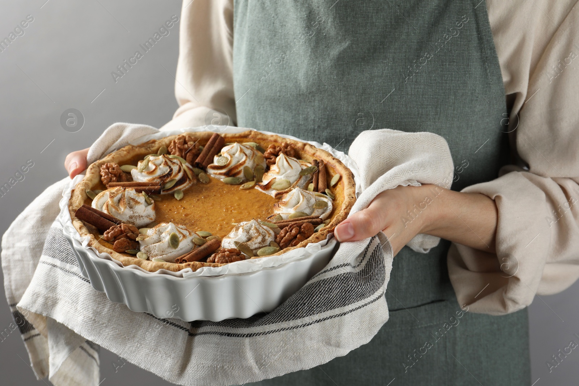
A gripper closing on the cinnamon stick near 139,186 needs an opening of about 1.0 cm.
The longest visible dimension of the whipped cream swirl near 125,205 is 5.7 cm.
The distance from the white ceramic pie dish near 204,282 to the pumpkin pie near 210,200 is 14.4 cm.
